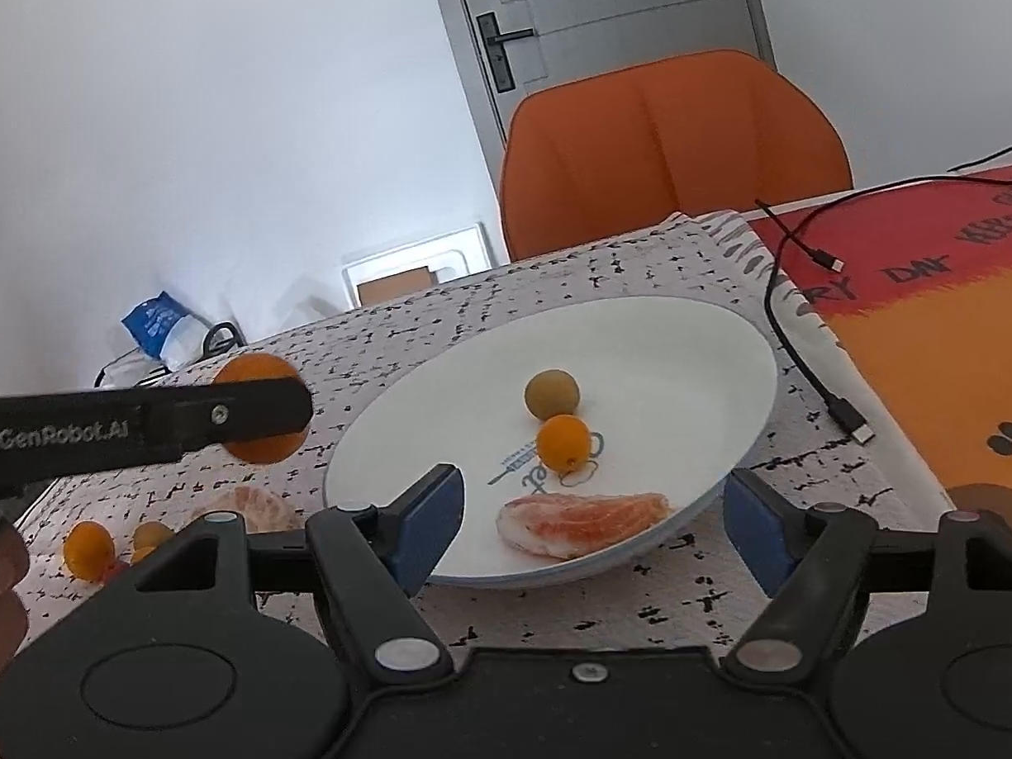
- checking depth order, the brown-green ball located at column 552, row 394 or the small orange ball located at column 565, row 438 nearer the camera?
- the small orange ball
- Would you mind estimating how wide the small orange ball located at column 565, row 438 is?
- 0.024 meters
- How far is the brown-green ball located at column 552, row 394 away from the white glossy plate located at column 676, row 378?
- 0.061 meters
